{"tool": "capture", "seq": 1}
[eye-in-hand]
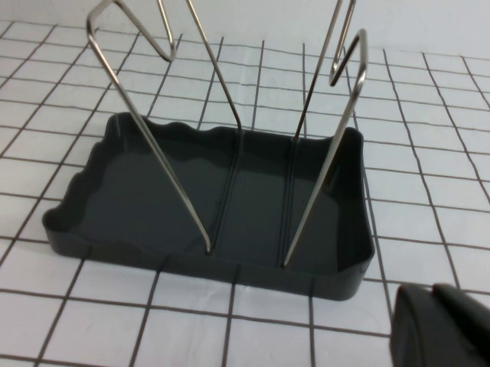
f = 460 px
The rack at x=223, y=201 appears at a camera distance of 35 cm.
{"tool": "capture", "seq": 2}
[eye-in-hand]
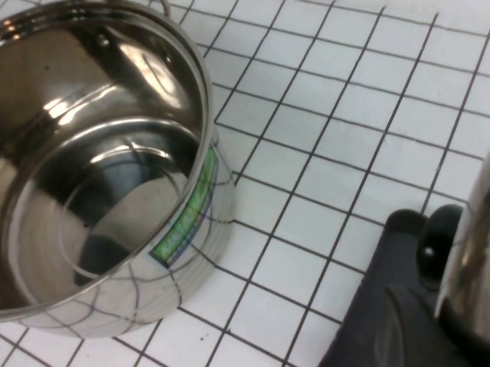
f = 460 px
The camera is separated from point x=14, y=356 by 38 cm.
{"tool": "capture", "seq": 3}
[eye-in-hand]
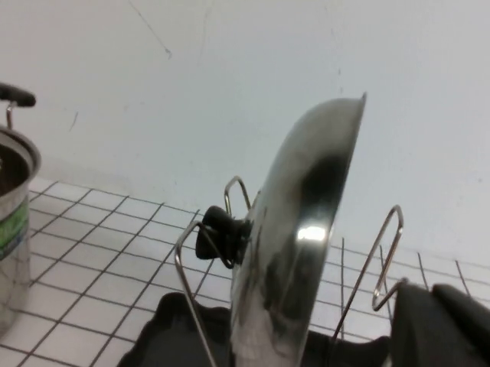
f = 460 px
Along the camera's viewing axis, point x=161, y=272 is 48 cm out.
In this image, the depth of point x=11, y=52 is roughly 54 cm.
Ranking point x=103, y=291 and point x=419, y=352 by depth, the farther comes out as point x=103, y=291.
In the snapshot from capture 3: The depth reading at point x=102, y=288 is 44 cm.
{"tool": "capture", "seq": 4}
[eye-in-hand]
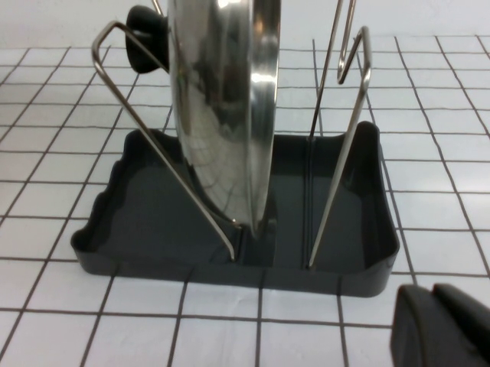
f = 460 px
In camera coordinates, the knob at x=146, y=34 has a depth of 25 cm.
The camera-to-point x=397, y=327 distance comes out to 11 cm.
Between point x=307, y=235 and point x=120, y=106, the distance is 24 cm.
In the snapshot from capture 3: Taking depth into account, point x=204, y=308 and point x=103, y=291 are 10 cm apart.
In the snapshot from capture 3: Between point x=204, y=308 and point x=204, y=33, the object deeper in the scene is point x=204, y=33.
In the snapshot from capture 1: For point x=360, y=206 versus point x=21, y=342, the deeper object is point x=360, y=206.
